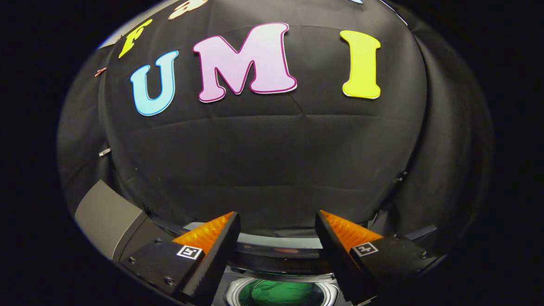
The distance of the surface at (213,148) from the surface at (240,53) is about 446 millimetres.
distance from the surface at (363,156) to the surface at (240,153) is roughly 517 millimetres
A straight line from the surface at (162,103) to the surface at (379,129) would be 972 millimetres long.
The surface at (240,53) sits 409 millimetres from the camera.
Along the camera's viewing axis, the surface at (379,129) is 505 millimetres out.
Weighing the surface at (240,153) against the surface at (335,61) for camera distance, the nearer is the surface at (335,61).
